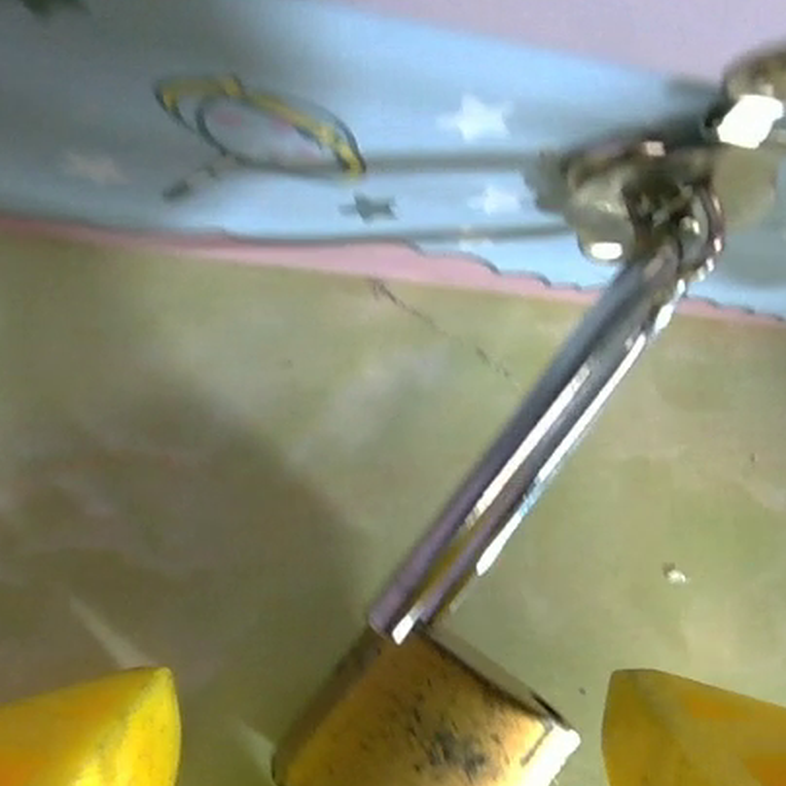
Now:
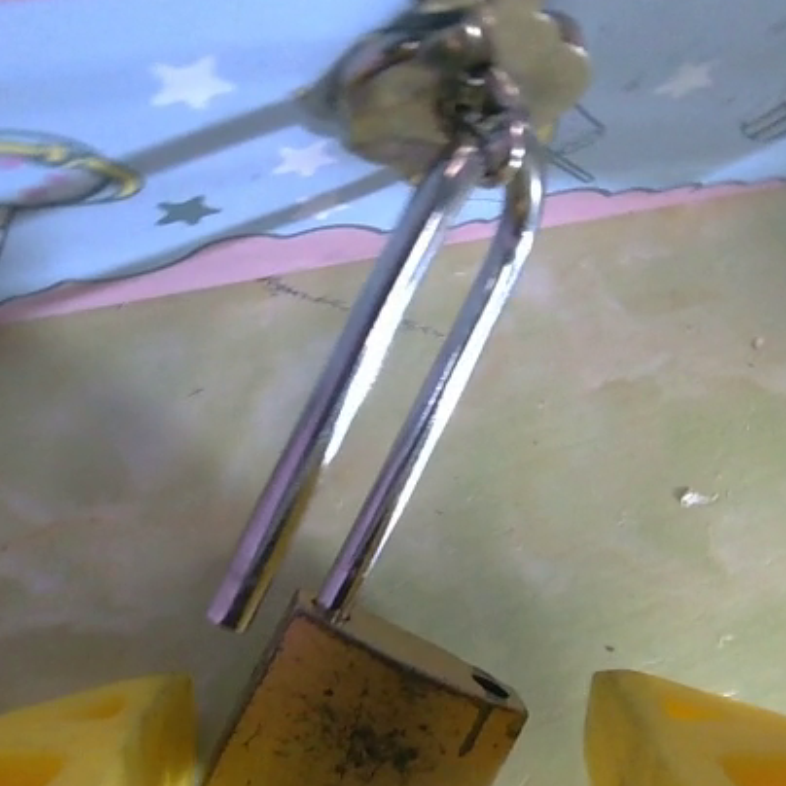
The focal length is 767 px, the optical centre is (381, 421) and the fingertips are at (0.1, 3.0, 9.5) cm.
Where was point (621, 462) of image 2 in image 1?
[628, 529]
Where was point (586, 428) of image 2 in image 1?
[608, 493]
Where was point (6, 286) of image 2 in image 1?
[165, 220]
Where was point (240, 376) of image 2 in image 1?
[328, 361]
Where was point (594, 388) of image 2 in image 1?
[622, 459]
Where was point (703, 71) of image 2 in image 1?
out of view
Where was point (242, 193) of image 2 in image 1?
[426, 209]
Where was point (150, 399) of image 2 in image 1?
[242, 358]
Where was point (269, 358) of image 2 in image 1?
[358, 354]
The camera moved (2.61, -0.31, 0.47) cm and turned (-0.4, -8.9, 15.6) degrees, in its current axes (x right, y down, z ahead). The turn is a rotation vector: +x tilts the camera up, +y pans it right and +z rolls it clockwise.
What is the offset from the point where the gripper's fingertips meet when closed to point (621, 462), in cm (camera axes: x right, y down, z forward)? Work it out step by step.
In image 1: (628, 529)
Lens distortion: small
With the camera's turn undone = (628, 529) rotated by (0.4, 8.9, -15.6) degrees = (787, 439)
Disparity in x = 787 − 621 = 166 px
Pixels from centre = 787 − 381 = 406 px
Depth = (focal length × move right − pixels from centre × move ahead) / disparity = (767 × 2.61 − 406 × 0.47) / 166 = (2001.87 − 190.82) / 166 = 1811.05 / 166 = 10.9 cm
Right of the camera = (x − centre x) × depth / focal length = (621 − 381) × 10.9 / 767 = 3.4 cm
Down from the camera = (y − centre y) × depth / focal length = (462 − 421) × 10.9 / 767 = 0.6 cm
Offset = (right, down, depth) − fingertips = (3.4, 0.6, 10.9) − (0.1, 3.0, 9.5) = (3.3, -2.4, 1.4) cm
Between the fingers? no
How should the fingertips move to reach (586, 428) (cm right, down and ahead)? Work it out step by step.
In image 1: (608, 493)
Lens distortion: small
With the camera's turn undone = (608, 493) rotated by (0.4, 8.9, -15.6) degrees = (755, 408)
Disparity in x = 755 − 586 = 169 px
Pixels from centre = 755 − 381 = 374 px
Depth = (focal length × move right − pixels from centre × move ahead) / disparity = (767 × 2.61 − 374 × 0.47) / 169 = (2001.87 − 175.78) / 169 = 1826.09 / 169 = 10.8 cm
Right of the camera = (x − centre x) × depth / focal length = (586 − 381) × 10.8 / 767 = 2.9 cm
Down from the camera = (y − centre y) × depth / focal length = (428 − 421) × 10.8 / 767 = 0.1 cm
Offset = (right, down, depth) − fingertips = (2.9, 0.1, 10.8) − (0.1, 3.0, 9.5) = (2.8, -2.9, 1.3) cm
Between the fingers? no
